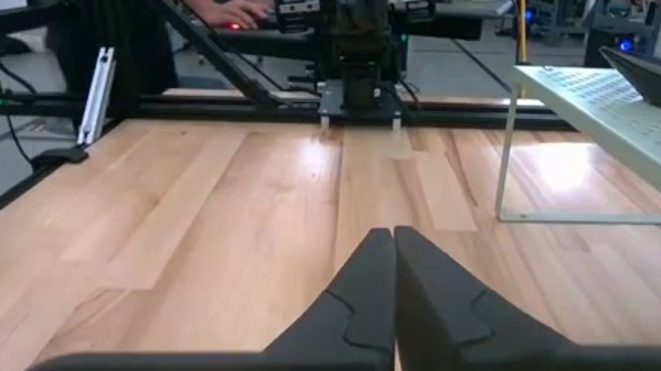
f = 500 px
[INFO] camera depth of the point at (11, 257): 16.0 inches
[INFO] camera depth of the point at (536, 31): 235.7 inches
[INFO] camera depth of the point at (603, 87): 14.2 inches
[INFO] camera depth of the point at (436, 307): 2.8 inches
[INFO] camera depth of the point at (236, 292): 14.6 inches
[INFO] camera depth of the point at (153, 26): 30.2 inches
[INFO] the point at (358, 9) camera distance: 20.6 inches
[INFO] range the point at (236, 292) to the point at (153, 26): 21.8 inches
